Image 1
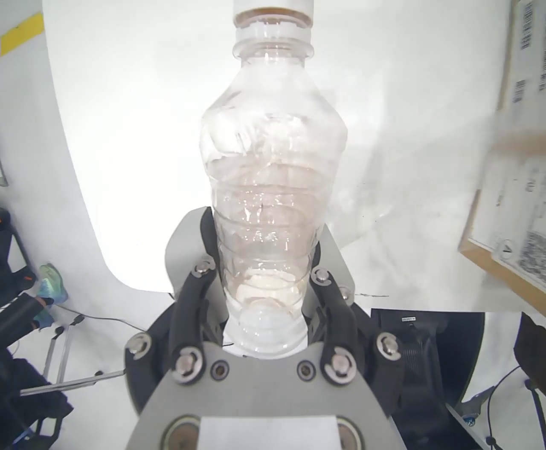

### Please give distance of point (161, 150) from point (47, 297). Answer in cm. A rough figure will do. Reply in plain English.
Point (161, 150) and point (47, 297) sit about 163 cm from each other.

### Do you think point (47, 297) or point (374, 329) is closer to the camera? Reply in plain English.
Between point (47, 297) and point (374, 329), the one that comes first in depth is point (374, 329).

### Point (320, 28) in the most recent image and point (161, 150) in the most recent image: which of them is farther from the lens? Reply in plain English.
Between point (320, 28) in the most recent image and point (161, 150) in the most recent image, the one lying at greater depth is point (161, 150) in the most recent image.

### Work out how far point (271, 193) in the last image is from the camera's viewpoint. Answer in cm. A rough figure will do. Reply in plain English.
From the look of it, point (271, 193) in the last image is 8 cm from the camera.

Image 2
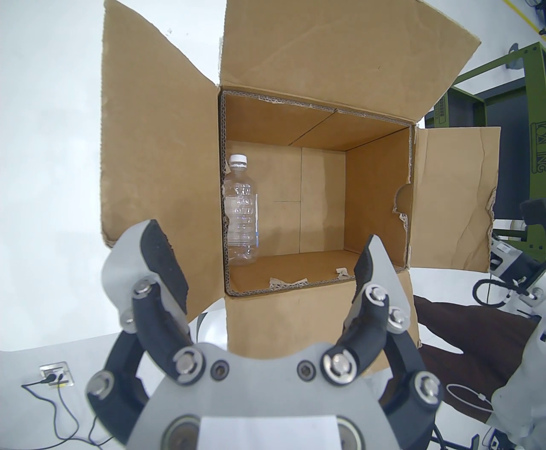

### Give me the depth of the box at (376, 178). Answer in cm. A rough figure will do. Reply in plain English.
The box at (376, 178) appears at a camera distance of 38 cm.

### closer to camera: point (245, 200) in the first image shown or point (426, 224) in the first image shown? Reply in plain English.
Of point (245, 200) in the first image shown and point (426, 224) in the first image shown, nearest the camera position is point (245, 200) in the first image shown.

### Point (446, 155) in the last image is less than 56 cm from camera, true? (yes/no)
yes

